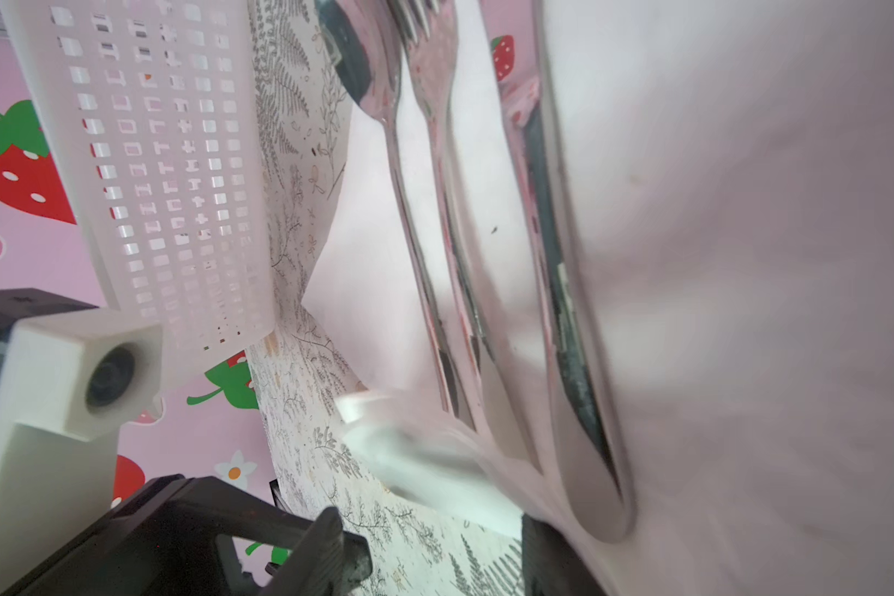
right or left: where does the fork at (425, 58) have to go to get to the napkin at (763, 135)? -> right
Tell me whether the fork at (425, 58) has to head closer to the camera or farther from the camera to reach the napkin at (763, 135). -> closer
Which vertical direction in the image should the gripper move in to line up with the fork at (425, 58)? -> up
